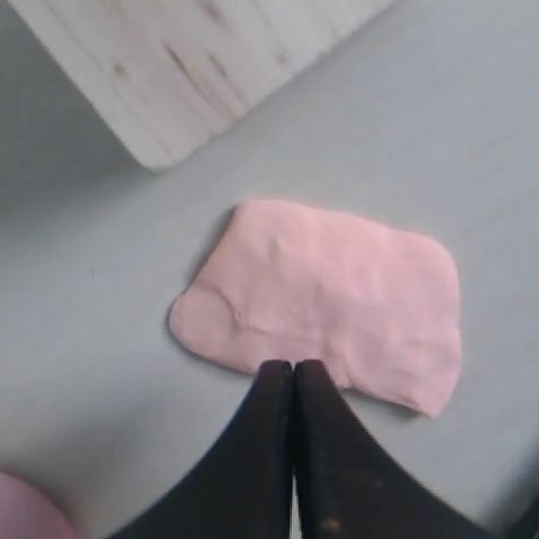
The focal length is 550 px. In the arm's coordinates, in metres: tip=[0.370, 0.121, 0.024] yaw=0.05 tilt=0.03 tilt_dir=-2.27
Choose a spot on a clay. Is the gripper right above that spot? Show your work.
Clay: pixel (346, 291)
Going straight down, the gripper lands at: (294, 325)
Offset right in the picture: about 0.014 m
Offset up in the picture: about 0.011 m
Picture right, in the arm's axes = (cos(yaw), sin(yaw)) = (cos(0.05), sin(0.05)) = (0.999, 0.050)
Picture up, in the arm's axes = (-sin(yaw), cos(yaw)) = (-0.050, 0.999)
Move = offset right * picture right + offset up * picture up = 0.014 * (0.999, 0.050) + 0.011 * (-0.050, 0.999) = (0.013, 0.012) m
Target = tip + move = (0.370, 0.121) + (0.013, 0.012) = (0.383, 0.133) m
Length of the move = sqrt(0.013^2 + 0.012^2) = 0.018 m
Lined up (within 0.02 m)? 0.018 < 0.02, so yes
